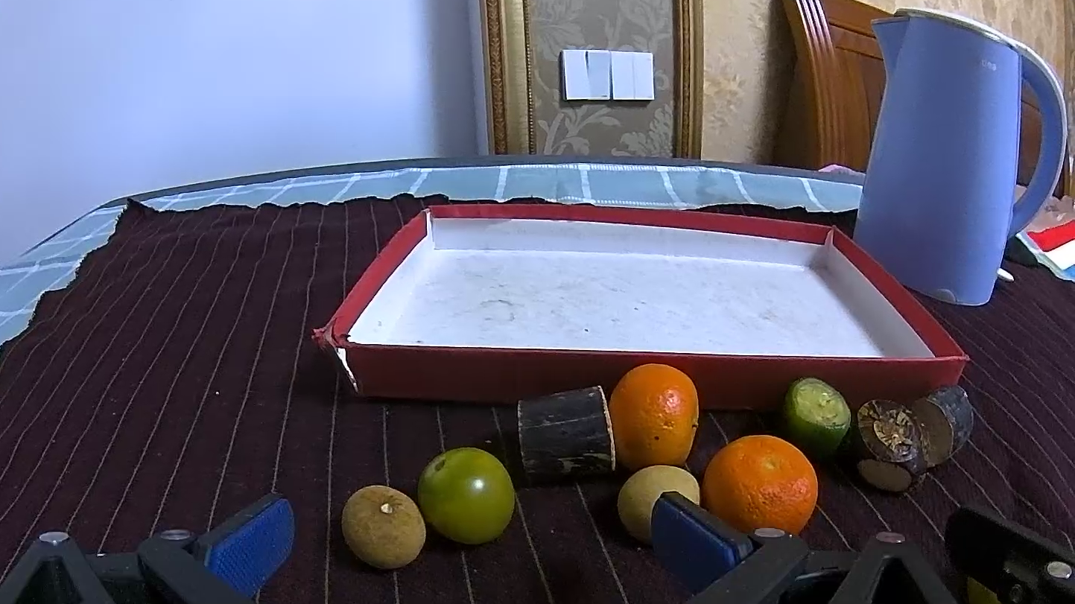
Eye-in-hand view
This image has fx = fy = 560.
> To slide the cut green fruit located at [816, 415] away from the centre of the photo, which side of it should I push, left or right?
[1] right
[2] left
2
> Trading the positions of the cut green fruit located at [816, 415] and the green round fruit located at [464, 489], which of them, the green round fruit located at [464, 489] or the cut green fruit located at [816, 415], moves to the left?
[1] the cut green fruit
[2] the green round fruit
1
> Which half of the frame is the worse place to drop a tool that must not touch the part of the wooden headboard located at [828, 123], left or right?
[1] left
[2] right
2
